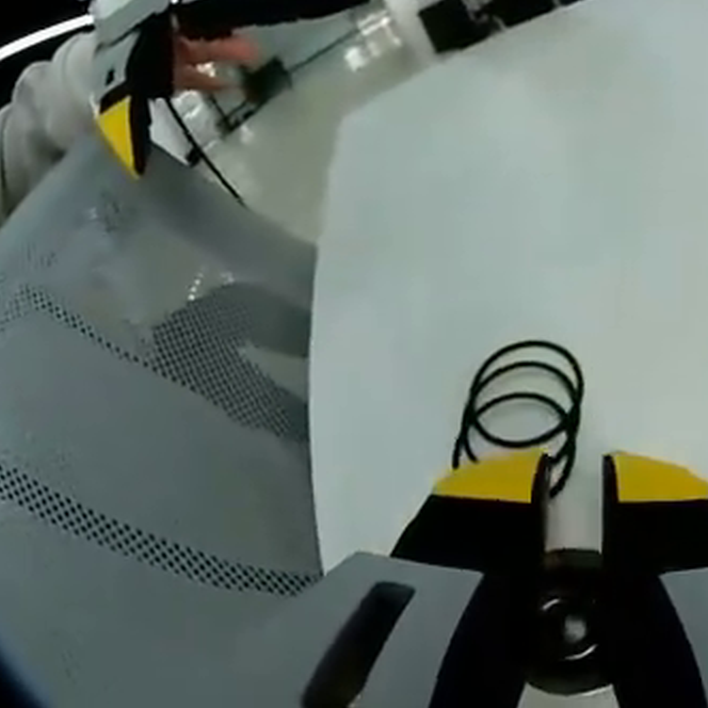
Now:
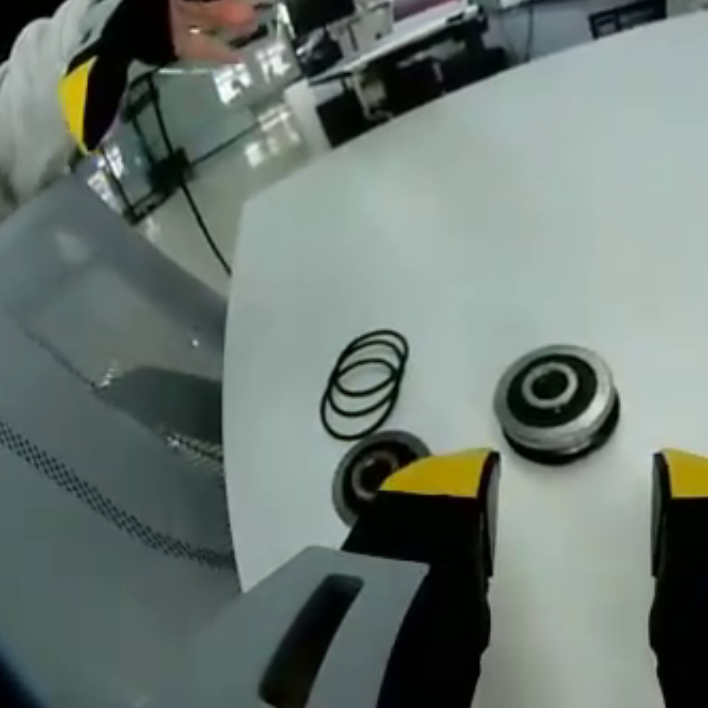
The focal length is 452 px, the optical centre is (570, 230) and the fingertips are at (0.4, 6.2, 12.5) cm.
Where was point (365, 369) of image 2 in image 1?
[519, 408]
